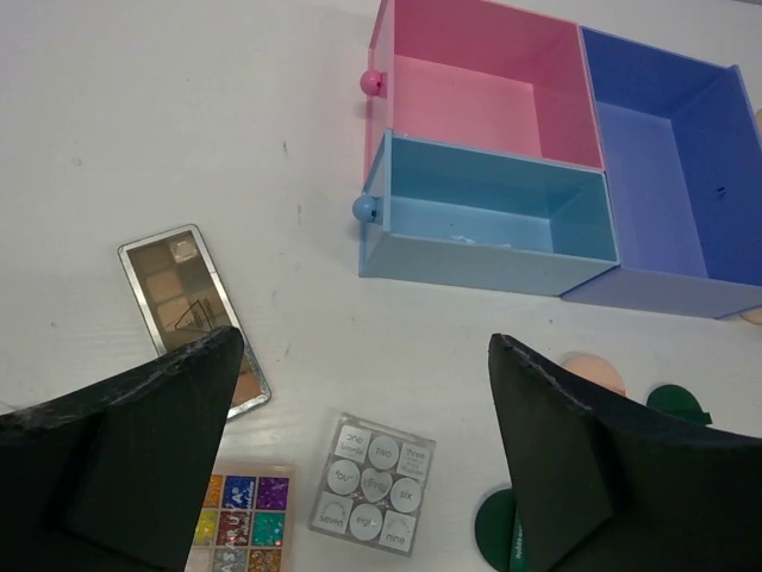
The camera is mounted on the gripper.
**If the nude palette seen at <191, 312> were slid left in the camera's view with the gripper held still, would the two get closer?**
No.

**Hauling the little grey grid palette seen at <373, 483> over to the glittery colour palette seen at <238, 513>, which side of the little grey grid palette seen at <373, 483> is the trailing side, left or right?**
Right.

**Project the centers of the glittery colour palette seen at <238, 513> and the little grey grid palette seen at <373, 483> onto the image's horizontal axis. Which end of the resulting interval, right or left, comes from the glittery colour palette seen at <238, 513>?**
Left.

**Suppose the image is rotated 180 degrees. Which of the glittery colour palette seen at <238, 513> or the nude palette seen at <191, 312> would end up nearer the bottom edge?**
The nude palette.

**If this photo were flipped top-to-bottom, on which side of centre would the nude palette seen at <191, 312> be: left or right?**
Left.

**Sorting by position in the frame with the lowest in the image listed first, which of the nude palette seen at <191, 312> or the little grey grid palette seen at <373, 483> comes first?**
The little grey grid palette.

